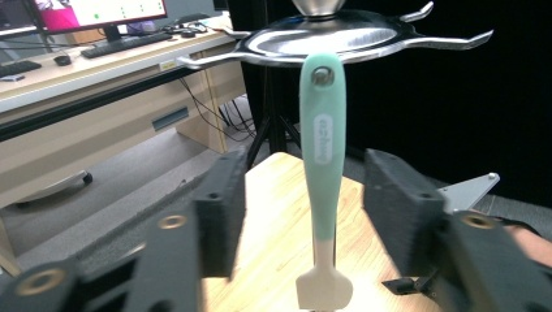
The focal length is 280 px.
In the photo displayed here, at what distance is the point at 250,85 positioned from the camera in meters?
1.751

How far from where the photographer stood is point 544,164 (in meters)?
1.125

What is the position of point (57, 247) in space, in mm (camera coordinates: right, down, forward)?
(-1026, 430, 1317)

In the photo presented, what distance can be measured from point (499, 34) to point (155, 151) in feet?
6.355

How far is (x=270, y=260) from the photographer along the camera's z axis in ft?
1.599

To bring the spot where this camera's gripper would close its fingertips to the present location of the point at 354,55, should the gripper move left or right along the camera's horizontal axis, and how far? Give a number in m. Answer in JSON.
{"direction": "right", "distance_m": 0.019}

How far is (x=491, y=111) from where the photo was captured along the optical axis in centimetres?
113.3

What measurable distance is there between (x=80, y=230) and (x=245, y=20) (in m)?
1.342

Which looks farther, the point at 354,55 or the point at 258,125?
the point at 258,125

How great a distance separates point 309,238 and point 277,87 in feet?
3.608

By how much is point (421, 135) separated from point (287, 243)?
3.706 feet

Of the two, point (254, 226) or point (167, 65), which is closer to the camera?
point (254, 226)

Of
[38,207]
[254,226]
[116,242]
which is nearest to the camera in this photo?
[254,226]

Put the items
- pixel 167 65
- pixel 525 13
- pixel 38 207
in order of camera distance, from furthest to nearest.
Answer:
pixel 38 207
pixel 167 65
pixel 525 13

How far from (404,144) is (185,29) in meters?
1.427

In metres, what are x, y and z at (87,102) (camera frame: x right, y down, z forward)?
(-0.626, -0.180, 0.931)

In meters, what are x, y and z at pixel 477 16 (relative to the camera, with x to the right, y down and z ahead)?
(0.723, -0.505, 1.008)

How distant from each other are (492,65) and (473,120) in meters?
0.235

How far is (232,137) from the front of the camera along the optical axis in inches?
78.58

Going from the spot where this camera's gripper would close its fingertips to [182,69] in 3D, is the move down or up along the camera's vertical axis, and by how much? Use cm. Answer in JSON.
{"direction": "up", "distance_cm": 37.3}

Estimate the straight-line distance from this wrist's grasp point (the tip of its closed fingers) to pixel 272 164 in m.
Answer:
0.603

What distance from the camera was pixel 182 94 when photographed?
155.0cm

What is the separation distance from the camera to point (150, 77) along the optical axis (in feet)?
3.582

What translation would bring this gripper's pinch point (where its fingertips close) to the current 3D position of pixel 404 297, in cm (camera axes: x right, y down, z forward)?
(17.9, 20.0, 29.9)

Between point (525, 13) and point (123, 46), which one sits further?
point (123, 46)

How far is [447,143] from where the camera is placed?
4.304ft

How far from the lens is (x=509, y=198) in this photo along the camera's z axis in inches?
50.25
